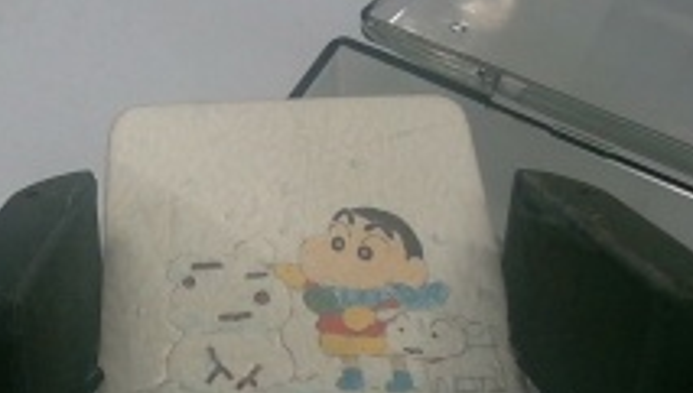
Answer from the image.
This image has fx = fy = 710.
Find the depth of the spot at pixel [219, 73]. (Unit: cm) Just the number.
19.0
Camera-wise, the spot at pixel [40, 112] or the spot at pixel [76, 371], which is closer?
spot at pixel [76, 371]
Let me know the depth of the square cartoon-printed coaster at [304, 280]. (Unit: cm) Just the number.
8.8
Checking: how far is the spot at pixel [398, 202] from my camera right now? (Unit: cm) Just the number.
9.6
